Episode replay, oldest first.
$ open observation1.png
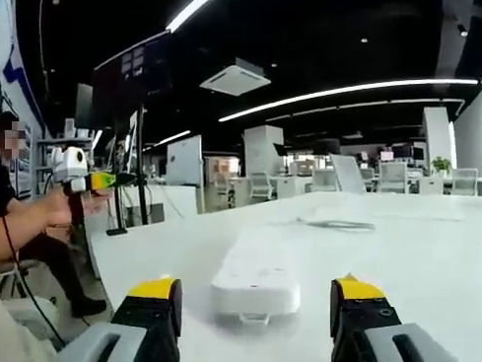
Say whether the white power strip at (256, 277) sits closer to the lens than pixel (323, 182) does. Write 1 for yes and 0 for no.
1
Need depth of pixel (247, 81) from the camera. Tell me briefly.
It's about 3346 mm away.
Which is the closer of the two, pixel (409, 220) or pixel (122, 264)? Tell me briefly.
Pixel (122, 264) is closer.
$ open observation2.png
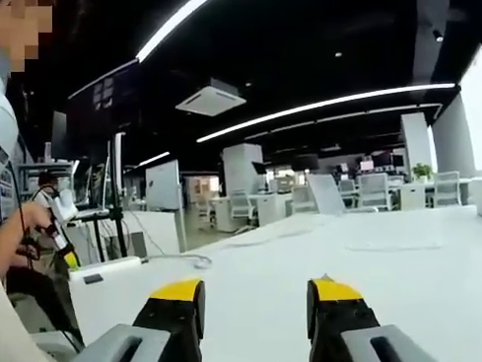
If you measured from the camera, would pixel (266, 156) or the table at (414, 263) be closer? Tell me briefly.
The table at (414, 263) sits closer.
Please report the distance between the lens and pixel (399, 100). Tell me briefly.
3589 mm.
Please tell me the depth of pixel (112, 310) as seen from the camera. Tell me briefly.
Looks like 254 mm.
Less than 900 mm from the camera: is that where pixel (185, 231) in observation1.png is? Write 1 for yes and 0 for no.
1
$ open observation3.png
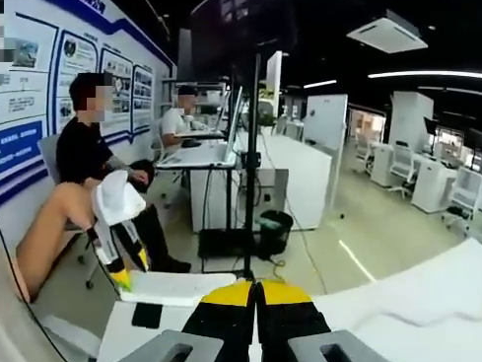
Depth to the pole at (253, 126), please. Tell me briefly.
Approximately 794 mm.
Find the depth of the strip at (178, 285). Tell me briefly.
About 338 mm.
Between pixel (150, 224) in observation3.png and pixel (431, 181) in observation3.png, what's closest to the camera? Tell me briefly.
I'd say pixel (150, 224) in observation3.png.
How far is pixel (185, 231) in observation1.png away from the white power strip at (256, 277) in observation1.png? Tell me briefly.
I'd say 334 mm.
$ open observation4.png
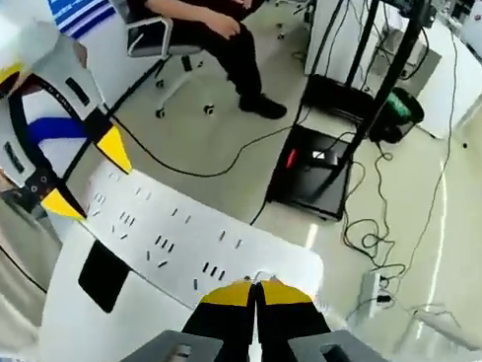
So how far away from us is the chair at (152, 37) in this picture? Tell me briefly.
Around 821 mm.
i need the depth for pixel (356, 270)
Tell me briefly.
768 mm from the camera.
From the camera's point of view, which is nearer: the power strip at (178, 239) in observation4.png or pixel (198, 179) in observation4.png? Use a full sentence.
The power strip at (178, 239) in observation4.png is nearer the lens.
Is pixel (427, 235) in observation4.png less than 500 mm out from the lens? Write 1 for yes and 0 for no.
0
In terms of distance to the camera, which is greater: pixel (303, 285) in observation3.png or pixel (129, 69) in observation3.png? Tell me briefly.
The farther one is pixel (129, 69) in observation3.png.
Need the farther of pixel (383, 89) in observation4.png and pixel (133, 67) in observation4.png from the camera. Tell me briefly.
Pixel (133, 67) in observation4.png, it's more distant.
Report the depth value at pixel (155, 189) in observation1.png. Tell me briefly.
Roughly 1991 mm.
